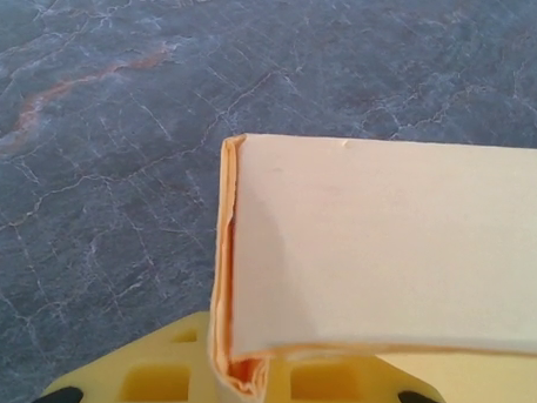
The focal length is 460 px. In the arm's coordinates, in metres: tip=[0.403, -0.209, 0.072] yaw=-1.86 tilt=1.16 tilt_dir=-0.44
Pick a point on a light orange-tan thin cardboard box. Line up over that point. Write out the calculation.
Light orange-tan thin cardboard box: at (456, 263)
Going straight down, the gripper lands at: (238, 338)
Error right in the image ≈ 0.012 m
Error up in the image ≈ -0.006 m, ignoring height (the point only appears above the landing spot because of the viewpoint)
Image right, in the arm's axes = (cos(yaw), sin(yaw)) = (cos(-1.86), sin(-1.86)) = (-0.285, -0.958)
Image up, in the arm's axes = (-sin(yaw), cos(yaw)) = (0.958, -0.285)
Move = error right × image right + error up × image up = 0.012 × (-0.285, -0.958) + (-0.006) × (0.958, -0.285) = (-0.009, -0.010) m
New position = tip + move = (0.403, -0.209) + (-0.009, -0.010) = (0.394, -0.219) m
Distance to move = √((-0.009)² + (-0.010)²) = 0.013 m
Already lined up (within 0.02 m)? 0.013 < 0.02, so yes
